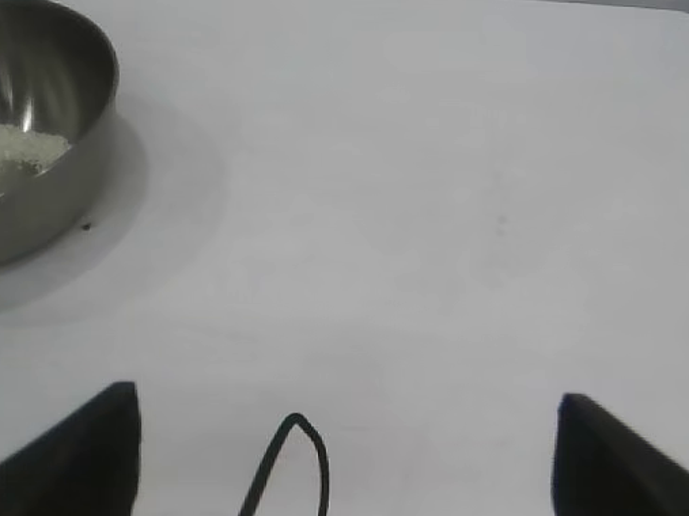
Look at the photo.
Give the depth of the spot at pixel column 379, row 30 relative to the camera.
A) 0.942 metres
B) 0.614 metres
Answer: B
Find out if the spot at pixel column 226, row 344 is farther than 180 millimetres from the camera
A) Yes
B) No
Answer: A
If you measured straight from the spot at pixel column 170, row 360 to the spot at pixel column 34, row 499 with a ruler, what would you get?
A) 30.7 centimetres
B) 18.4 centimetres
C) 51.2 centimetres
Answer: A
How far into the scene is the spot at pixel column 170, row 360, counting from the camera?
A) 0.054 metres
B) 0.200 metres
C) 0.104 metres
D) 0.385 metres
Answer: D
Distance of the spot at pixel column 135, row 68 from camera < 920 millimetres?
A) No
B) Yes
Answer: B
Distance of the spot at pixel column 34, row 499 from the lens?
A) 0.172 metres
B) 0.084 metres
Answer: B
